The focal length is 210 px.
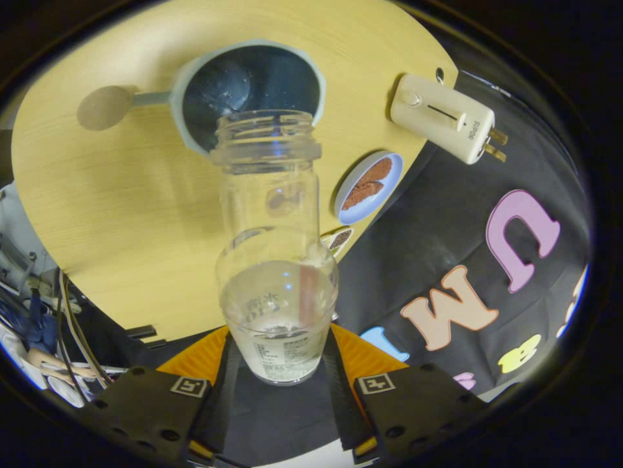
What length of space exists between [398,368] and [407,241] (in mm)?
757

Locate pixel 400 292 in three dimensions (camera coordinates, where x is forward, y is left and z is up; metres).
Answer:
(0.779, -0.365, -0.264)

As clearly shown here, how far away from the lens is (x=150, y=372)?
53mm

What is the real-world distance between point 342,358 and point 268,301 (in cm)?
5.8

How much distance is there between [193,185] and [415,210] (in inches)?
29.19

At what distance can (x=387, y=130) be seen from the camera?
1.178ft

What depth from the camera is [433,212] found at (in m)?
0.682

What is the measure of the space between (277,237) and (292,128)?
0.157ft

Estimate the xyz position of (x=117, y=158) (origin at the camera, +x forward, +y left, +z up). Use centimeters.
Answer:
(12.5, 18.1, 8.8)

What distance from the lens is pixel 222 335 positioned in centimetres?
11.5

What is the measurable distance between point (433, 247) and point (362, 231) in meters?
0.284

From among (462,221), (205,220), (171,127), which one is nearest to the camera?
(171,127)

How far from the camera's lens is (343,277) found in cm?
95.6

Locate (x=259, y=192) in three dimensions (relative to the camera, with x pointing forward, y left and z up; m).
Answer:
(0.073, 0.018, 0.017)

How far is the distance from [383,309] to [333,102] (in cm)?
86.1

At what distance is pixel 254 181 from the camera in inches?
2.81

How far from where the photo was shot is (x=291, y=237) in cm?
8.3

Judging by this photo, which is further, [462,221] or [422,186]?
[422,186]

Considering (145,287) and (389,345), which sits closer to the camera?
(145,287)

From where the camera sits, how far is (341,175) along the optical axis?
0.390 metres

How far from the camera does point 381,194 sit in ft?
1.726

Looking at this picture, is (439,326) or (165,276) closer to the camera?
(165,276)

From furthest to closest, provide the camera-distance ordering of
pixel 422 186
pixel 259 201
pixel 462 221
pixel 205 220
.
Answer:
pixel 422 186 > pixel 462 221 > pixel 205 220 > pixel 259 201
